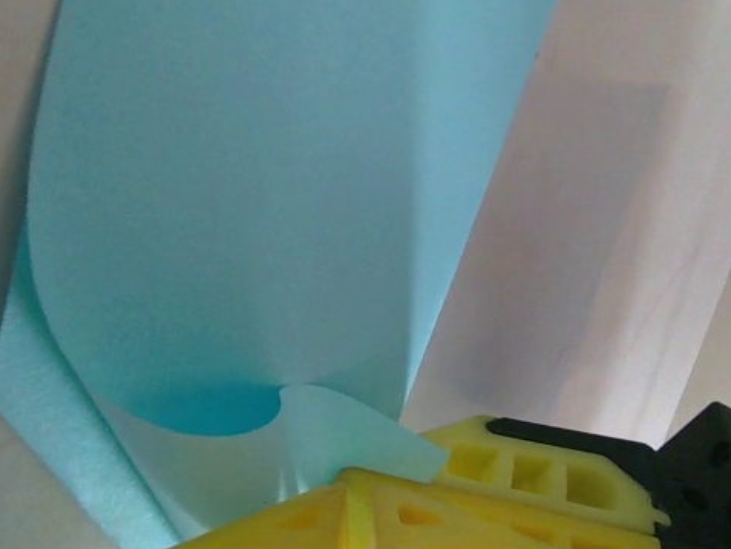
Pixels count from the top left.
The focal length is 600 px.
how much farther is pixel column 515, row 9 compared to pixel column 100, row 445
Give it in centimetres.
~5.0 cm

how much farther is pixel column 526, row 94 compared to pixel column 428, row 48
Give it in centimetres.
~3.5 cm

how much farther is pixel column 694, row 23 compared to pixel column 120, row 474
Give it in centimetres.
~14.9 cm

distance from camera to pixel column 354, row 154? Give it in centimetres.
~10.4 cm

